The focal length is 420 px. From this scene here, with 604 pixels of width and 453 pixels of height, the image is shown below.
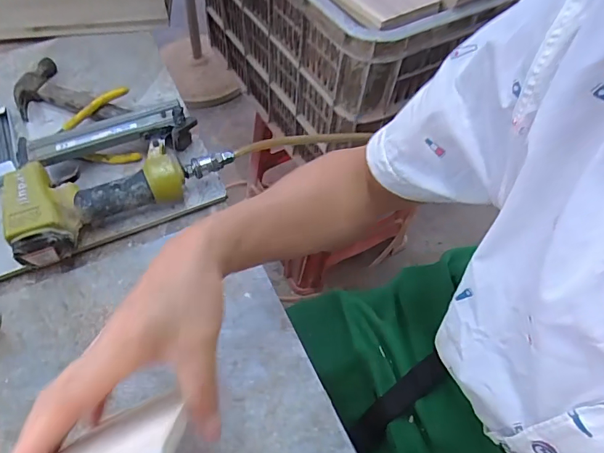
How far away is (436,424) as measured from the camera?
1.371 ft

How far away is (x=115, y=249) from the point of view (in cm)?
46.5

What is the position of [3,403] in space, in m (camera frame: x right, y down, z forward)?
(-0.289, 0.171, 0.352)

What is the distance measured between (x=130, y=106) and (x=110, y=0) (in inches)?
6.97

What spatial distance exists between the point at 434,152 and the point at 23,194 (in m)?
0.40

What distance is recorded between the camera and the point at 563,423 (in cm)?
22.7

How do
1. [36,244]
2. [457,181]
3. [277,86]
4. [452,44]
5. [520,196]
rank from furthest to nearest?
[277,86] > [452,44] > [36,244] > [457,181] > [520,196]

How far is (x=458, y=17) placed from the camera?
532mm

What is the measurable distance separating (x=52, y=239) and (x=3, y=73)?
36.9cm

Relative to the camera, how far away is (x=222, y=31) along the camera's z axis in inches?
35.10

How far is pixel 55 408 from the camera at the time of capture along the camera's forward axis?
0.18m

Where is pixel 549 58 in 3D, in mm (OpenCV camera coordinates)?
(121, -83, 238)

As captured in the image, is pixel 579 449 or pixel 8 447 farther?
pixel 8 447

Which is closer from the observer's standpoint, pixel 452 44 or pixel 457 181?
pixel 457 181

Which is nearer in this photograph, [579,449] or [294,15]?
[579,449]

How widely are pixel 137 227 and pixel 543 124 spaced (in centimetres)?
39.2

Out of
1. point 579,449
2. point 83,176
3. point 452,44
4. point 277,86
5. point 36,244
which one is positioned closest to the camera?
point 579,449

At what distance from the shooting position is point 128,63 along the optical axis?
619mm

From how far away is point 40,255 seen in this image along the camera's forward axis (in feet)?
1.32

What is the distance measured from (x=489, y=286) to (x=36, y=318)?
0.42 meters

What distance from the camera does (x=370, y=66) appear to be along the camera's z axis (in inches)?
20.61

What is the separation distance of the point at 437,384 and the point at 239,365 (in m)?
0.20

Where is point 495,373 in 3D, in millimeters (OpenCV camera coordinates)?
(124, 98, 288)
